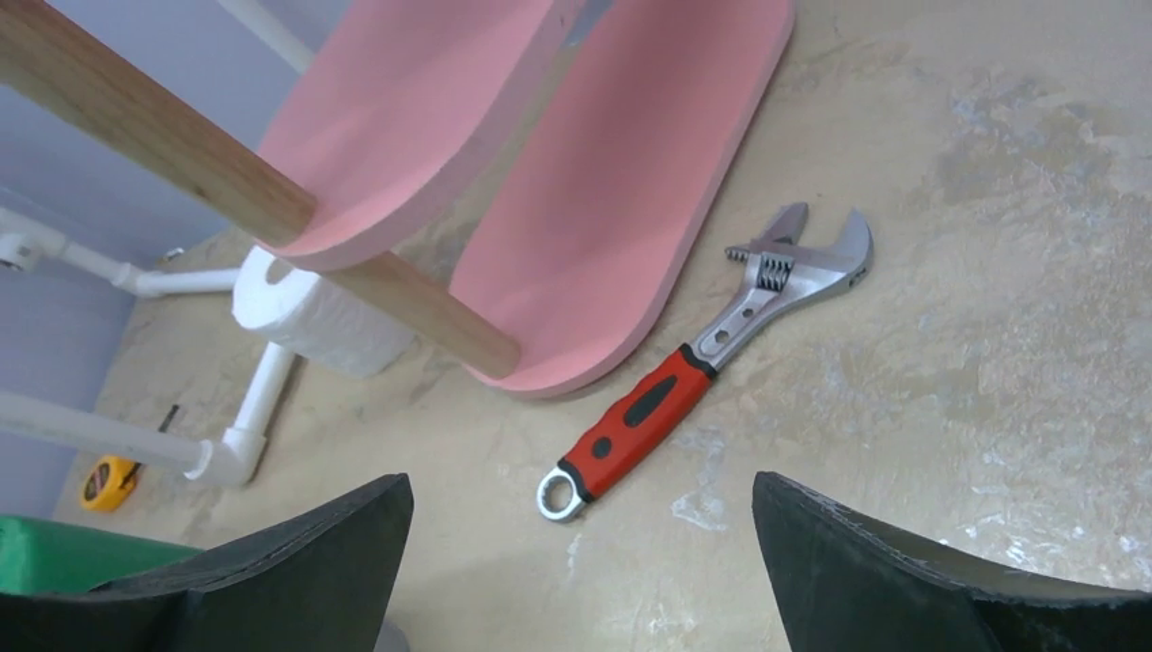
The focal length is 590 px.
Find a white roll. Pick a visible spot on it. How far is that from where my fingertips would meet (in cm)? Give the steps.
Where the fingertips would meet: at (577, 479), depth ≈ 14.6 cm
White roll: at (298, 309), depth ≈ 41.8 cm
Forward = object depth − fingertip depth = 41.8 − 14.6 = 27.2 cm
Right of the fingertips ≈ -20.3 cm
Down from the fingertips ≈ -5.3 cm
Total distance = √(forward² + right² + down²) = √(27.2² + (-20.3)² + (-5.3)²) = 34.4 cm
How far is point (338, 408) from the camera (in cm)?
50.5
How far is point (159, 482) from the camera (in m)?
0.59
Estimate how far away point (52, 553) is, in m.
0.22
